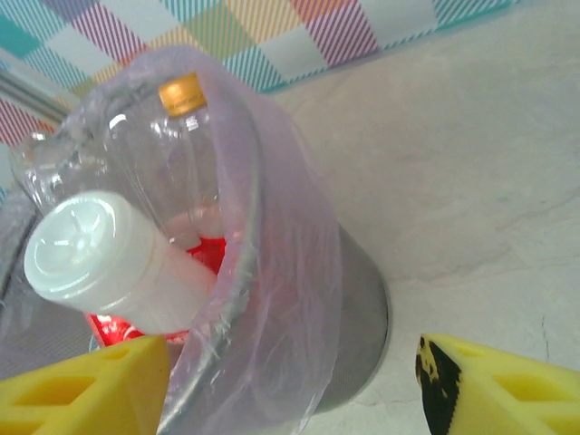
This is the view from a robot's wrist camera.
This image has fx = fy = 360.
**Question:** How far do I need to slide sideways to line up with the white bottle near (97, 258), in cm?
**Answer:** 8.3 centimeters to the left

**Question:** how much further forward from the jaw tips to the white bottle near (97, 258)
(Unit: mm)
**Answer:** 62 millimeters

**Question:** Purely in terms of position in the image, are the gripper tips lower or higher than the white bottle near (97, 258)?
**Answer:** lower

